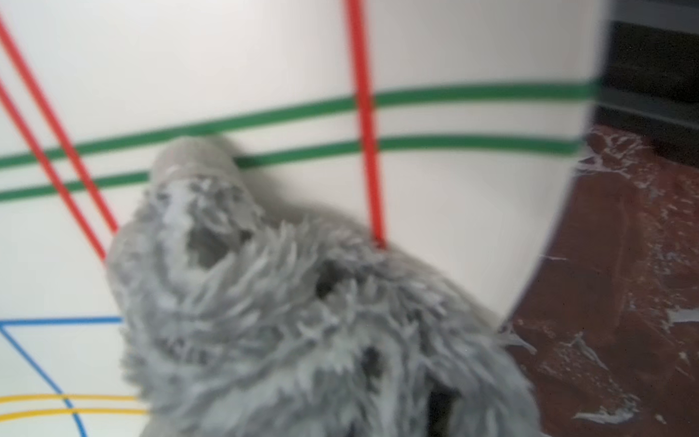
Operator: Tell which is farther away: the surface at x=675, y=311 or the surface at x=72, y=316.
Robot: Farther: the surface at x=675, y=311
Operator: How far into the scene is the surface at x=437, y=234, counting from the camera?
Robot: It's about 8.1 cm away.
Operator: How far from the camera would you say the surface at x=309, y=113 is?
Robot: 6.5 cm from the camera.
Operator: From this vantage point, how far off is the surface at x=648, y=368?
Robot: I'd estimate 26.1 cm.
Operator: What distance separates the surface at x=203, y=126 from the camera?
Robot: It's about 6.6 cm away.
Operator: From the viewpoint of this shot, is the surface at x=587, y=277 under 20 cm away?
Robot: Nope
